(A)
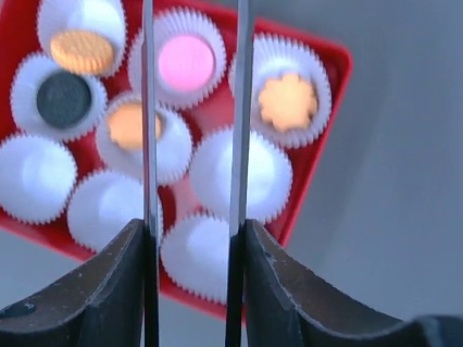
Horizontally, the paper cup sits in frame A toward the left.
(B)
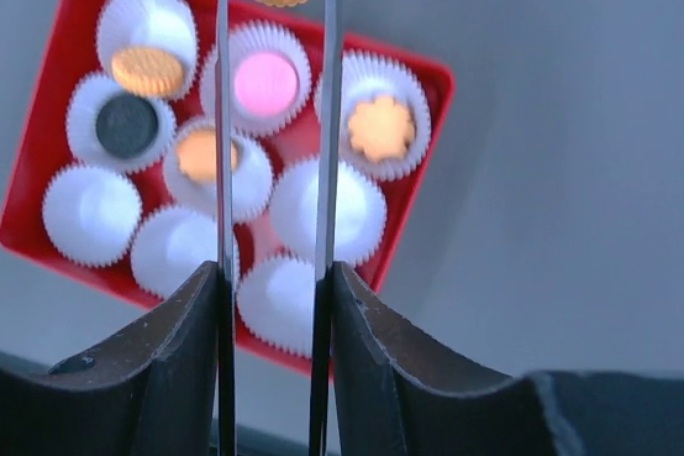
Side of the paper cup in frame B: left.
